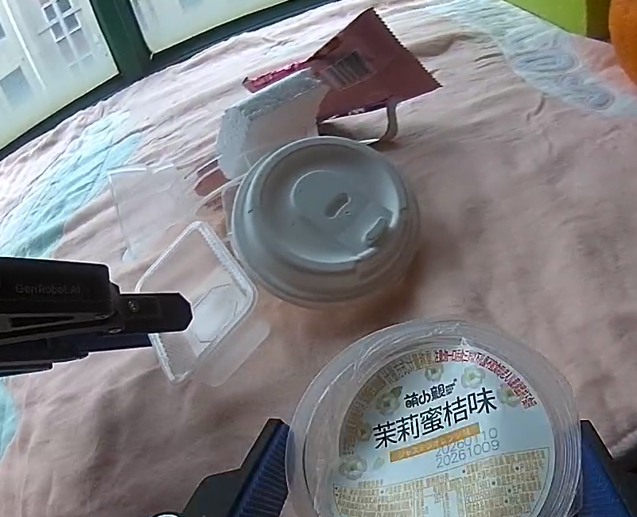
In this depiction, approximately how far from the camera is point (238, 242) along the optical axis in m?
0.23

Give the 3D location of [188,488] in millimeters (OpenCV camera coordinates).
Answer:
(-61, 97, 193)

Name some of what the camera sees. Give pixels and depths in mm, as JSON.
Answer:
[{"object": "printed lid", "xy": [436, 464], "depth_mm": 101}]

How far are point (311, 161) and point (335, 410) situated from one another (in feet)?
0.48

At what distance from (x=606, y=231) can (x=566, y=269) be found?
0.117 feet

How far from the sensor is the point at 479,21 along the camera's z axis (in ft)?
1.60

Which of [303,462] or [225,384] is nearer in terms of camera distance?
[303,462]

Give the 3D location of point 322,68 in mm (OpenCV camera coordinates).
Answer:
(-2, -126, 311)

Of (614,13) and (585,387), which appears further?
(614,13)

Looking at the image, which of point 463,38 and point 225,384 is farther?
point 463,38

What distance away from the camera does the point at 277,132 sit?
0.859 ft

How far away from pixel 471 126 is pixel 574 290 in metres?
0.17

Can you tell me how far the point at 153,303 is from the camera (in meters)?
0.22

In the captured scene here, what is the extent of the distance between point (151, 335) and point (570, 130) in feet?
0.94

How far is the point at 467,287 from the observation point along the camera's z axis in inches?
8.70

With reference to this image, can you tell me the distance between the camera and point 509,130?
0.31 meters

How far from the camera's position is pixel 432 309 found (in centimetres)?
21.8

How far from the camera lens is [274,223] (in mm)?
224
